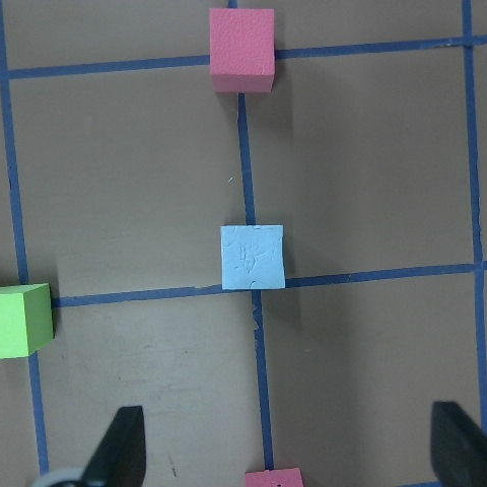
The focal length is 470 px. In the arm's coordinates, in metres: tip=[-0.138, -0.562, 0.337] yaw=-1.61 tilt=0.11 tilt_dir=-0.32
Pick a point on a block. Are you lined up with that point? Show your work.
Block: pixel (5, 322)
Going straight down, the gripper lands at: (253, 298)
Gap right in the image ~ -0.230 m
Gap up in the image ~ -0.010 m
Image right, in the arm's axes = (cos(yaw), sin(yaw)) = (cos(-1.61), sin(-1.61)) = (-0.039, -0.999)
Image up, in the arm's axes = (-sin(yaw), cos(yaw)) = (0.999, -0.039)
Move = gap right * image right + gap up * image up = -0.230 * (-0.039, -0.999) + (-0.010) * (0.999, -0.039) = (-0.001, 0.230) m
Goal = tip + move = (-0.138, -0.562) + (-0.001, 0.230) = (-0.139, -0.332) m
Distance to move = sqrt((-0.001)**2 + 0.230**2) = 0.230 m
Lined up (within 0.02 m)? 0.230 >= 0.02, so no
